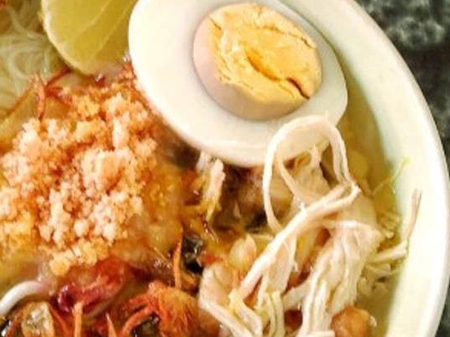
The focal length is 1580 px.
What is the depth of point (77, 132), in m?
0.38
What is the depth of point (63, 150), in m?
0.38
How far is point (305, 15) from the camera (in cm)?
39.1
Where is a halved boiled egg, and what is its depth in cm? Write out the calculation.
Position in the image: (231, 66)
Opposite edges: (132, 18), (340, 116)
Apparent size = sqrt((340 - 132)**2 + (116 - 18)**2) = 230 px
Physical size ~ 5.6 cm
Distance from the camera = focal length * physical size / apparent size = 1580 * 5.6 / 230 = 38.5 cm
